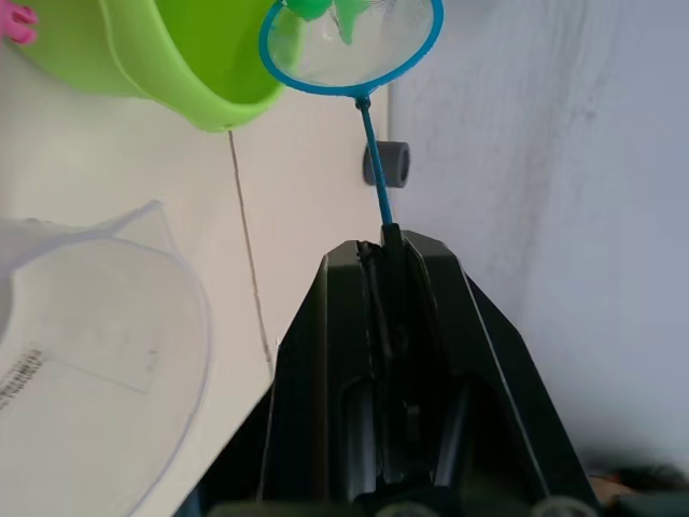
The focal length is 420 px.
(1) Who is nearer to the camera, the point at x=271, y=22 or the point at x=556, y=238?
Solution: the point at x=271, y=22
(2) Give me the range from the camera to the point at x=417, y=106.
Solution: 629mm
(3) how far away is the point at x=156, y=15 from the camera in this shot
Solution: 127mm
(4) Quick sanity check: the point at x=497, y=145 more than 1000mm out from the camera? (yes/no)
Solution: no
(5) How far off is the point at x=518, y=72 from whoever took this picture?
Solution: 556mm
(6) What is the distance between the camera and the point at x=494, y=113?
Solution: 591mm
